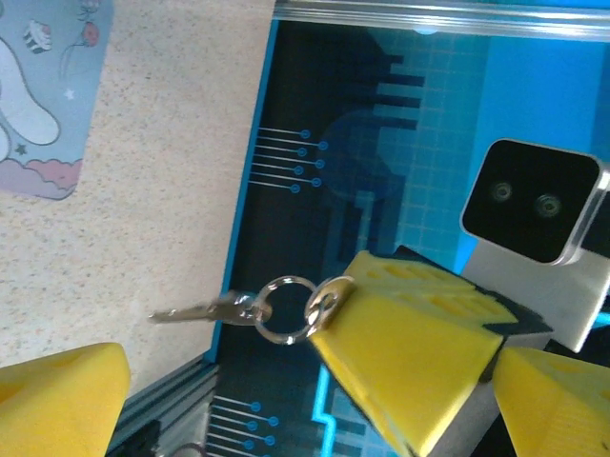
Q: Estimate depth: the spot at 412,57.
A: Looks like 713 mm.
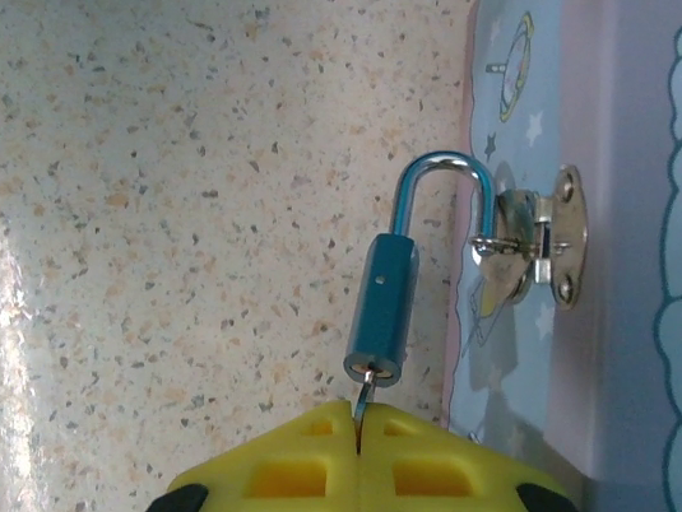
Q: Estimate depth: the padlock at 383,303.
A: Looks like 89 mm.
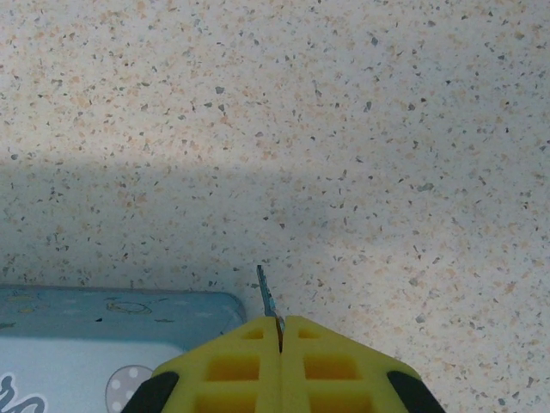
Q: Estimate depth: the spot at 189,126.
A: Looks like 164 mm.
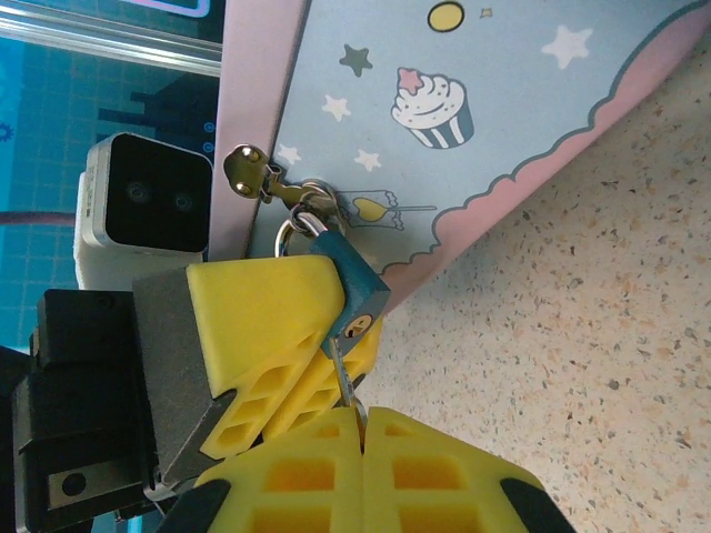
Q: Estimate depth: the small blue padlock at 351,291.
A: Looks like 109 mm.
